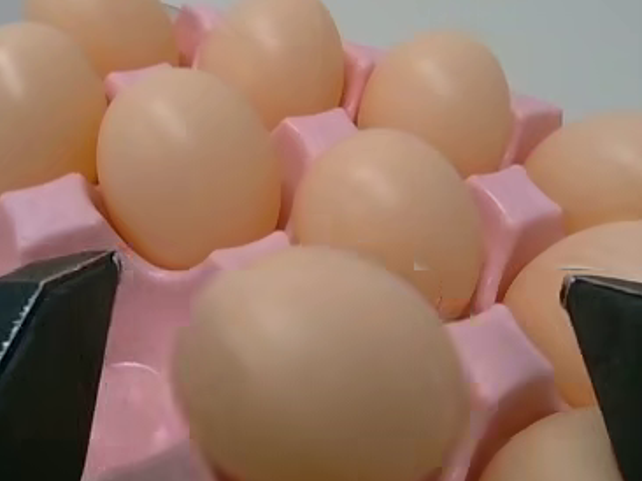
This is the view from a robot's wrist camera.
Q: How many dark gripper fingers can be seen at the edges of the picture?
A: Two dark gripper fingers are visible, one on each side.
Q: Does the surface at (167, 25) appear deeper in the image than the surface at (563, 201)? (Y/N)
A: Y
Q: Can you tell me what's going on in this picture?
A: Light brown eggs sit in a pink tray, with one egg close to the camera between two dark gripper fingers.
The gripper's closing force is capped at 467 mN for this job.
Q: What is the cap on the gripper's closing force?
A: The closing force is capped at 467 mN.
Q: Give an estimate of the distance between the egg near (320, 374) and the surface at (449, 445).
A: That's roughly 2.9 cm.
Q: Find out if the egg near (320, 374) is farther than 20 cm from the camera
(Y/N)
A: N
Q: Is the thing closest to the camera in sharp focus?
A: No, the closest one looks blurry.
